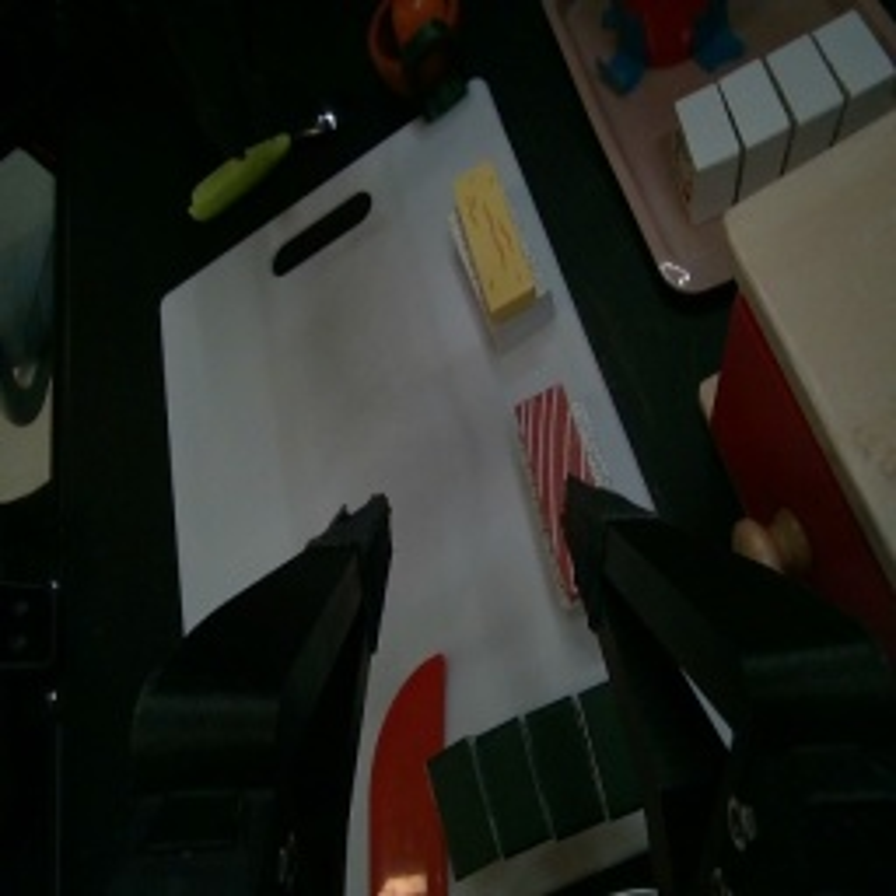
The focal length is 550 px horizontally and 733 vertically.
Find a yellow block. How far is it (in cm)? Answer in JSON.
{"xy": [498, 260], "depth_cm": 28.9}
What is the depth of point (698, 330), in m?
0.281
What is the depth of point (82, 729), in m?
0.336
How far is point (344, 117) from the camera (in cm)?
41.1
